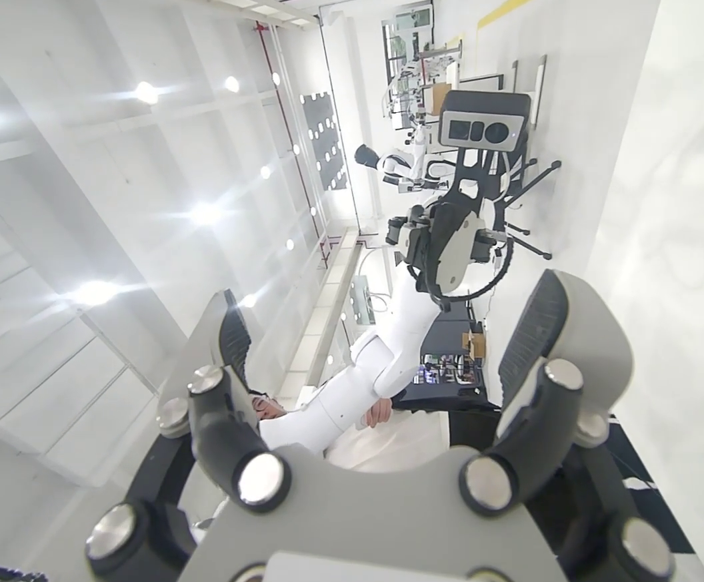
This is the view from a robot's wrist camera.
| estimated 3D distance, the surface at x=273, y=266 to the surface at x=253, y=49 | 4.22 metres |
| the surface at x=267, y=133 vs the surface at x=133, y=21 closest | the surface at x=133, y=21 |
| measured depth of the surface at x=117, y=74 | 3.56 metres |
| measured distance the surface at x=353, y=180 to the surface at x=117, y=74 | 4.24 metres |
| real distance the surface at x=133, y=21 to the surface at x=446, y=209 | 5.54 metres |
| depth of the surface at x=353, y=180 | 6.74 metres |
